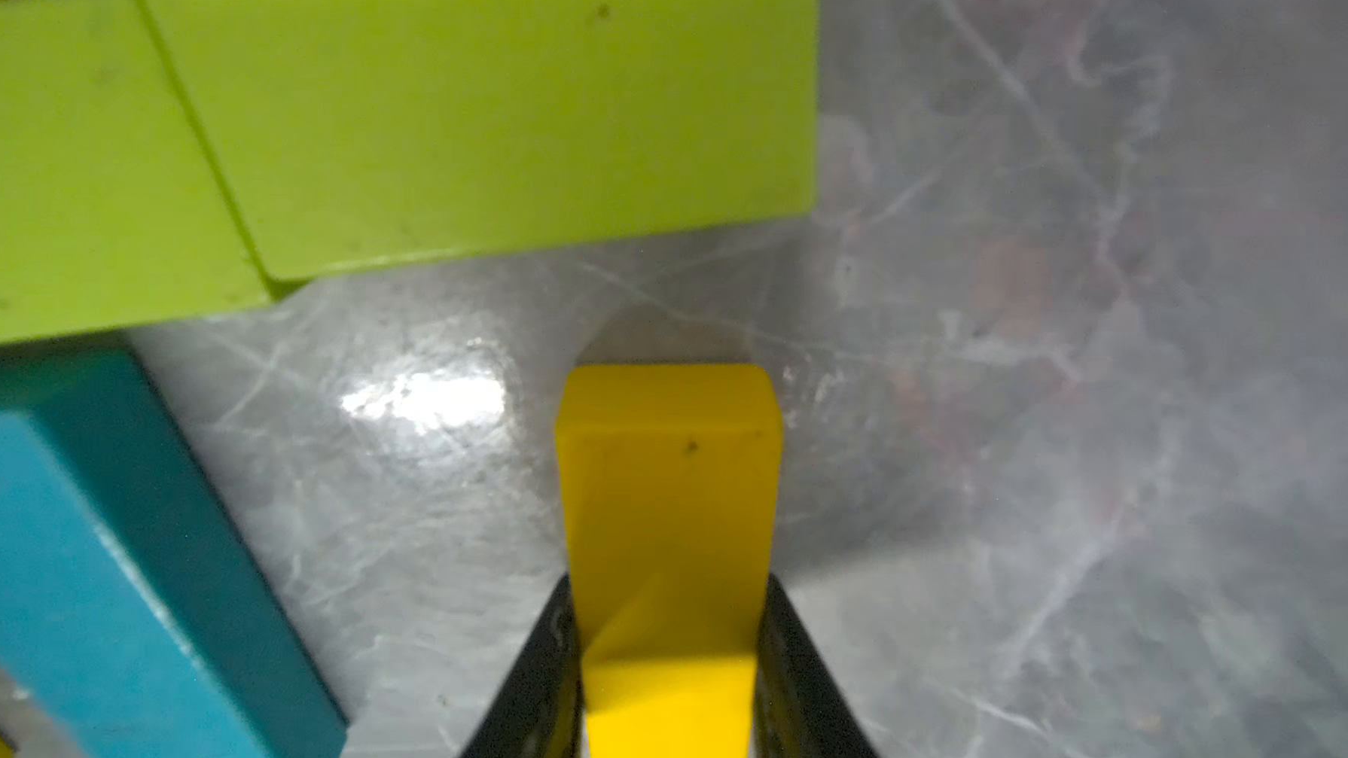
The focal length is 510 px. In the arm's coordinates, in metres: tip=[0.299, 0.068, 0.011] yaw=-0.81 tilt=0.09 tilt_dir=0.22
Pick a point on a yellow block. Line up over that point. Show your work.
Yellow block: pixel (672, 485)
Where the gripper would land: (651, 605)
Gap right in the image: about 0.002 m
Gap up in the image: about 0.037 m
Image right, in the arm's axes = (cos(yaw), sin(yaw)) = (cos(-0.81), sin(-0.81)) = (0.689, -0.724)
Image up, in the arm's axes = (-sin(yaw), cos(yaw)) = (0.724, 0.689)
Move = gap right * image right + gap up * image up = 0.002 * (0.689, -0.724) + 0.037 * (0.724, 0.689) = (0.028, 0.024) m
New position = tip + move = (0.299, 0.068) + (0.028, 0.024) = (0.327, 0.092) m
Length of the move = sqrt(0.028^2 + 0.024^2) = 0.037 m
Lined up before the move (within 0.02 m)? 0.037 >= 0.02, so no
